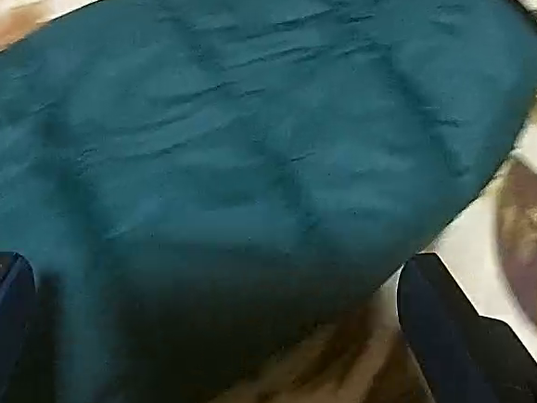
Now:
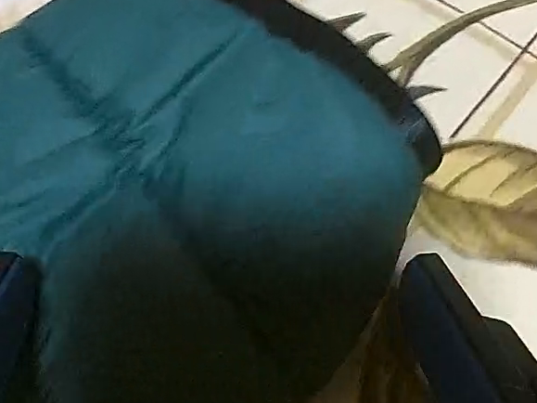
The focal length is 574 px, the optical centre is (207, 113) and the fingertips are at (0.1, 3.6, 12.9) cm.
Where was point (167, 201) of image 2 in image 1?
[383, 56]
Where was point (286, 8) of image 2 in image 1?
out of view
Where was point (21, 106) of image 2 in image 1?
out of view
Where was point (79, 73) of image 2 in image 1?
out of view
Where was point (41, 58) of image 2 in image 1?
out of view
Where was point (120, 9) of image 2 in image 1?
out of view
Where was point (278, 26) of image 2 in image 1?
out of view
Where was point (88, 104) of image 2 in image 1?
out of view
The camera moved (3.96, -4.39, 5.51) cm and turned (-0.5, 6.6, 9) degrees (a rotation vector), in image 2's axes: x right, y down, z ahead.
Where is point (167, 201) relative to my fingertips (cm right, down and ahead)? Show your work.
Same point in image 1: (383, 56)
Lens distortion: small
With the camera's turn undone = (383, 56) rotated by (0.5, -6.6, -9) degrees = (302, 32)
Disparity in y = 32 - 201 = -169 px
Pixels from centre = 32 - 113 = -81 px
Depth = (focal length * move down - pixels from centre * move ahead) / disparity = (574 * (-4.39) - (-81) * 5.51) / (-169) = (-2519.86 - (-446.31)) / (-169) = -2073.55 / (-169) = 12.3 cm
Right of the camera = (x - centre x) * depth / focal length = (167 - 207) * 12.3 / 574 = -0.9 cm
Down from the camera = (y - centre y) * depth / focal length = (201 - 113) * 12.3 / 574 = 1.9 cm
Offset = (right, down, depth) - fingertips = (-0.9, 1.9, 12.3) - (0.1, 3.6, 12.9) = (-1.0, -1.7, -0.6) cm
Between the fingers? no
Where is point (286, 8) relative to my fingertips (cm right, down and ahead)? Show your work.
Same point in image 1: out of view, so can't triangulate
Depth by eye: about 14.0 cm
Right of the camera = (x - centre x) * depth / focal length = (286 - 207) * 14.0 / 574 = 1.9 cm
Down from the camera = (y - centre y) * depth / focal length = (8 - 113) * 14.0 / 574 = -2.6 cm
Offset = (right, down, depth) - fingertips = (1.9, -2.6, 14.0) - (0.1, 3.6, 12.9) = (1.8, -6.2, 1.1) cm
Between the fingers? no
